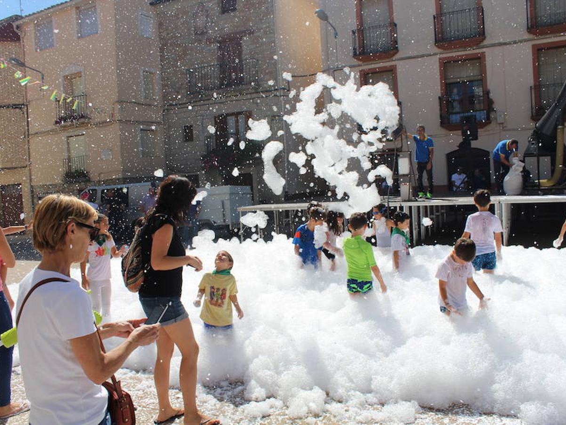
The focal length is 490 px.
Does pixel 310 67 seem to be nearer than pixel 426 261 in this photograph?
No

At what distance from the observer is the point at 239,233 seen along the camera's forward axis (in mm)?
13775

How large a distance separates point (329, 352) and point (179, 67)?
20.4m

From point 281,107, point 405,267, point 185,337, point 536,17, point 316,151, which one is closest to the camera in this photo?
point 185,337

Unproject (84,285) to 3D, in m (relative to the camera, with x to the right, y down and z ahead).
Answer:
(-2.25, 0.83, 5.59)

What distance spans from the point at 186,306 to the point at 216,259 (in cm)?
214

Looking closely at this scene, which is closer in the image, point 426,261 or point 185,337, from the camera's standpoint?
point 185,337

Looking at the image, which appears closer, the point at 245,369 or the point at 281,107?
the point at 245,369

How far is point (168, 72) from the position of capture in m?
22.8

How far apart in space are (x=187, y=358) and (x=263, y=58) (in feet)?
60.8

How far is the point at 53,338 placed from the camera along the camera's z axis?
1.77 m

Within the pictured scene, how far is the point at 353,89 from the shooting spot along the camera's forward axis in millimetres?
16623

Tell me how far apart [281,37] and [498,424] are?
62.5ft

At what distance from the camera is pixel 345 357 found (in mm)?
4222

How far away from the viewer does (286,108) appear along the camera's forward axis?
20.1 metres

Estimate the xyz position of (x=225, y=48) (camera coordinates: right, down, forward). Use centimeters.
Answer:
(-250, -706, 2133)

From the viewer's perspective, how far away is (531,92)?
16.5 metres

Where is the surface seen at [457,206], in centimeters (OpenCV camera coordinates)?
(438, -15, 1245)

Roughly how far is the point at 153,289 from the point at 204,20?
815 inches

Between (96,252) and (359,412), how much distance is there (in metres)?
3.31

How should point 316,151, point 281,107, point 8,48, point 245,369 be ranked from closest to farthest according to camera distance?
point 245,369 < point 316,151 < point 281,107 < point 8,48

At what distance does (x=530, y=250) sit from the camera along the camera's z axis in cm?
771

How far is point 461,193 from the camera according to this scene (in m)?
14.2
